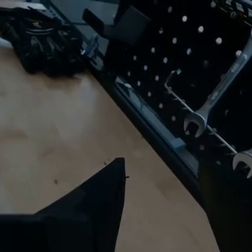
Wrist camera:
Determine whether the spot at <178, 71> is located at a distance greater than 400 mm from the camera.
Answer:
no
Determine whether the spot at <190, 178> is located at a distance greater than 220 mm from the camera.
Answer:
yes
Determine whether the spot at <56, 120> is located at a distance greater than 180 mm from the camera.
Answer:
yes
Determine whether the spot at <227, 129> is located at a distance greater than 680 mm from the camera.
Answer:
no
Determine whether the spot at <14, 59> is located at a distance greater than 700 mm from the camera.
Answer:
no
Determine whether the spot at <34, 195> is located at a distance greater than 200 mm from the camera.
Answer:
yes
